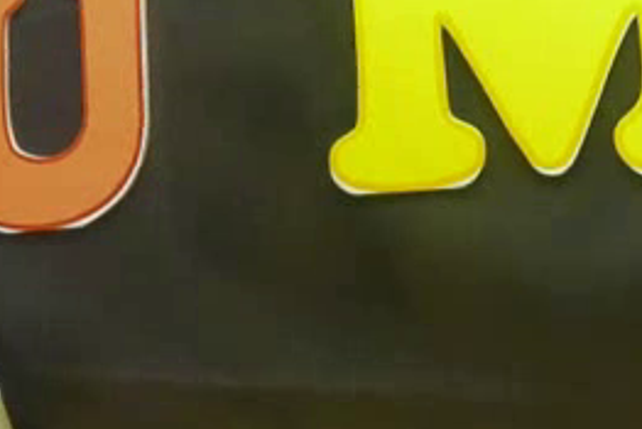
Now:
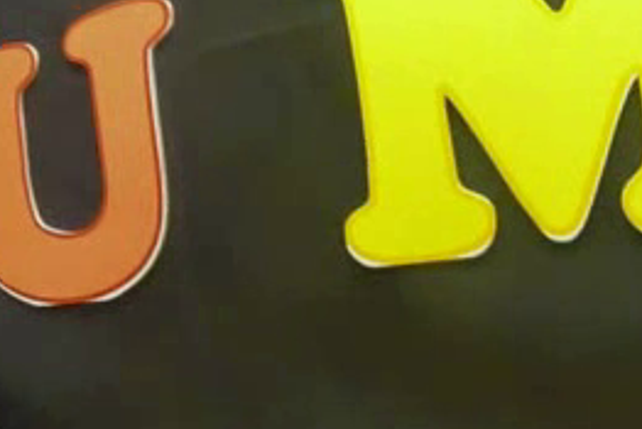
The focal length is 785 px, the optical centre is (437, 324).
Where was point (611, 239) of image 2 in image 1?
[600, 175]
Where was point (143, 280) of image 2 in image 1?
[116, 208]
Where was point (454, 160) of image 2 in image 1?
[446, 90]
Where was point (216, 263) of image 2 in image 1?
[194, 192]
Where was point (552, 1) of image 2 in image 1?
out of view
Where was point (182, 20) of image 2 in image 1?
out of view
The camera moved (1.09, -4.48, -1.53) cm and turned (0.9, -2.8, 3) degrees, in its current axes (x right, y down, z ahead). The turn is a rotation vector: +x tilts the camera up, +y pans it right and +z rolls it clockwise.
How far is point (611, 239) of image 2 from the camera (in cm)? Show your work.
In image 1: (600, 175)
Lens distortion: too large to triangulate
Depth ≈ 53.4 cm
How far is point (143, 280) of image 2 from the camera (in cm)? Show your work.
In image 1: (116, 208)
Lens distortion: too large to triangulate
Depth ≈ 66.3 cm
